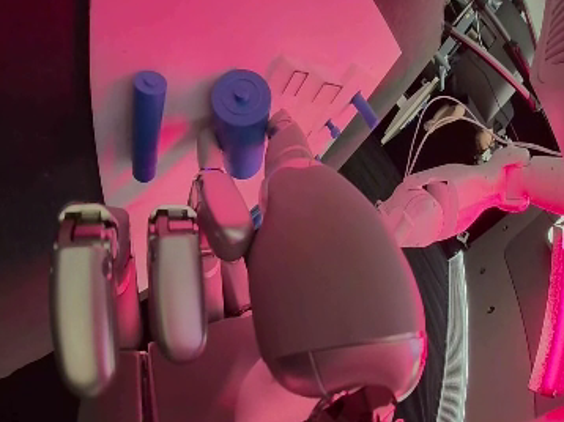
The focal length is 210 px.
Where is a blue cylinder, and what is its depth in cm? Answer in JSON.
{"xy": [150, 88], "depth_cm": 7.8}
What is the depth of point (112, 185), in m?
0.114
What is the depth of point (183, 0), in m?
0.070
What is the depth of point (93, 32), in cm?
5.5
